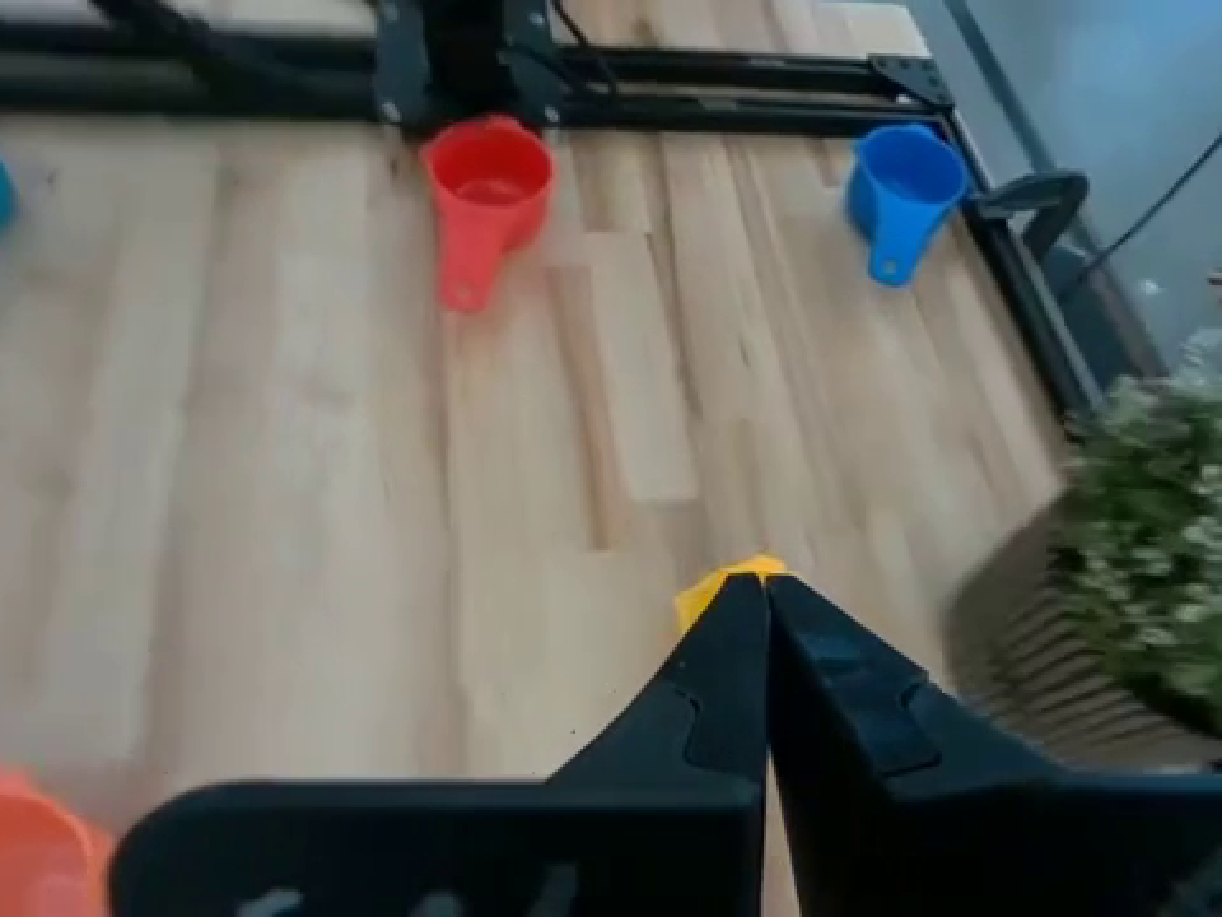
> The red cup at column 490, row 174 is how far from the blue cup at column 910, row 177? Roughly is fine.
about 0.30 m
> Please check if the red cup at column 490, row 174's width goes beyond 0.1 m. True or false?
false
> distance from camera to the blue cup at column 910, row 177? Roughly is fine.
about 0.60 m
